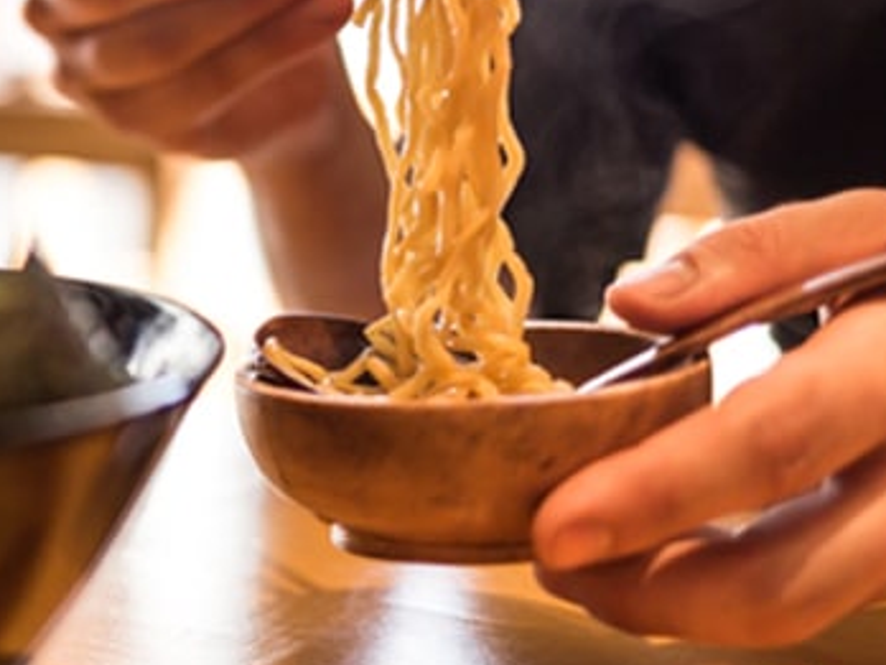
<question>the depth at the small wooden bowl at (444,439)? Round it.</question>
<answer>About 0.82 metres</answer>
<question>Compute the depth difference, point (619,103) minus point (487,347). Round it.</question>
<answer>About 0.54 metres</answer>
<question>What's the depth of point (44,375) in this frame? Round it.</question>
<answer>About 0.76 metres</answer>
<question>Checking: how far is point (731,482) from the small wooden bowl at (444,439)? Round it.</question>
<answer>About 0.08 metres</answer>
<question>Compute the depth of point (731,482) in camera coordinates. Round it.</question>
<answer>About 0.82 metres</answer>
